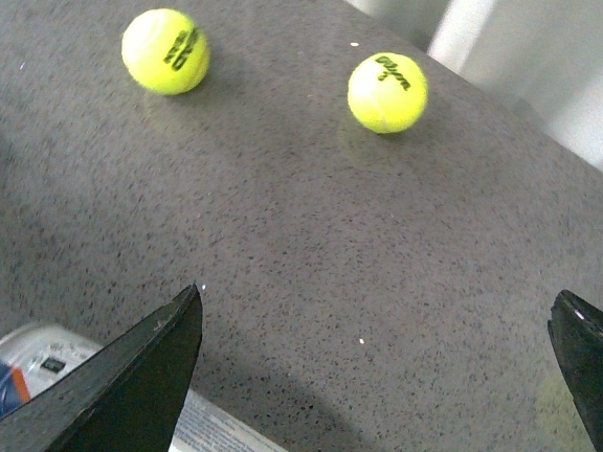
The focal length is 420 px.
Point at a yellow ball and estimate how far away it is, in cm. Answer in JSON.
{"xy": [163, 46], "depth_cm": 32.8}
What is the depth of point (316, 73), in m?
0.42
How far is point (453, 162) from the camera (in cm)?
38.6
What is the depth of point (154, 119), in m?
0.36
